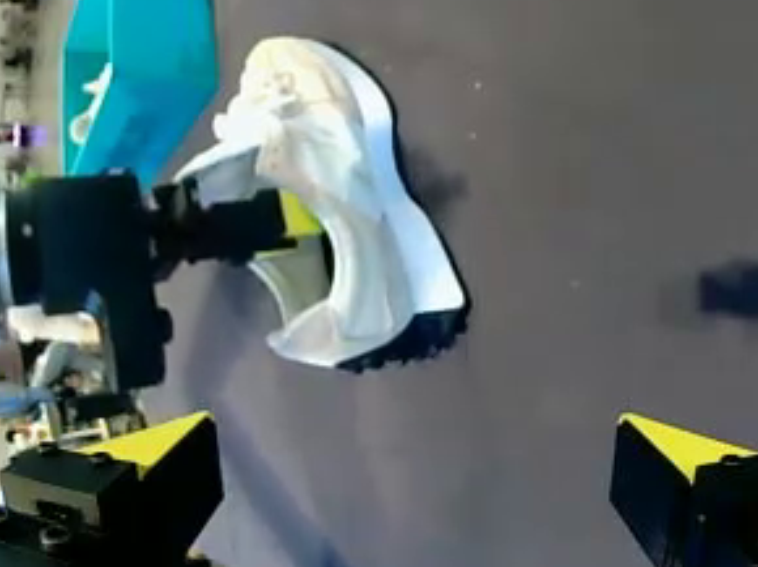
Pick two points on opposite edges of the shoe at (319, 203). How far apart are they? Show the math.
Physical size: about 26.1 cm
Edge pixels: (246, 68), (404, 360)
Size in pixels = sqrt((404 - 246)^2 + (360 - 68)^2) = 332 px
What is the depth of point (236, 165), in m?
0.339
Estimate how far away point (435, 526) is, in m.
0.395
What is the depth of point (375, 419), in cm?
44.0
